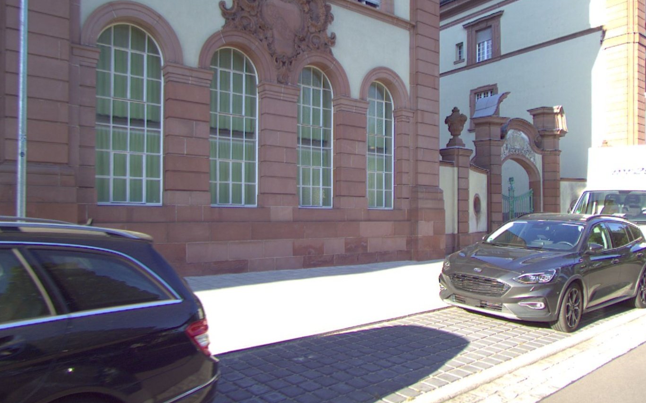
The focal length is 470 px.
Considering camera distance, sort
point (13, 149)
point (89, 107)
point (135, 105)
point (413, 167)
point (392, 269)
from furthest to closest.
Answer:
1. point (413, 167)
2. point (392, 269)
3. point (135, 105)
4. point (89, 107)
5. point (13, 149)

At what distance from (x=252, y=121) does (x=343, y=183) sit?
2.79 m

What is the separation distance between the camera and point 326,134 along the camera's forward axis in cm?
1288

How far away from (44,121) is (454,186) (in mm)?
12116

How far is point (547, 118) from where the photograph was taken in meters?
21.7

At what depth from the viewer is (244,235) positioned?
34.1 ft

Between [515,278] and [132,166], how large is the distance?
7.52 metres

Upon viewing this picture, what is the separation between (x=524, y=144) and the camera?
68.4 feet

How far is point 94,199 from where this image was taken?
8515 mm

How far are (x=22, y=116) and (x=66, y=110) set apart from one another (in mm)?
917

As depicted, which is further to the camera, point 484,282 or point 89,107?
point 89,107

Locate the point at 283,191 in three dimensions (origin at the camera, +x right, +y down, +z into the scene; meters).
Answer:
(-0.95, -0.23, 11.14)

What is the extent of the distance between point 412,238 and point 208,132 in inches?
267

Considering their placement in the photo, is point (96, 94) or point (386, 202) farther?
point (386, 202)

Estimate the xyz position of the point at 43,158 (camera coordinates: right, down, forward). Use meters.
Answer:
(-4.84, -0.71, 7.92)

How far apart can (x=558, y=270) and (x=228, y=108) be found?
7728mm

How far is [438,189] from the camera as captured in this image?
562 inches

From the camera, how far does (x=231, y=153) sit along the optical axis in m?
10.7

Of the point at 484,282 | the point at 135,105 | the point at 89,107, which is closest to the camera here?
the point at 484,282

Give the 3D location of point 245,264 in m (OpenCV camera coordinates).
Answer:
(-1.72, 1.37, 10.40)

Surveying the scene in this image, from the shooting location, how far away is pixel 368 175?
13440 mm

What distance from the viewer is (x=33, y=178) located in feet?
25.3

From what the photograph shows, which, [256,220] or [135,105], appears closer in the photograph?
[135,105]
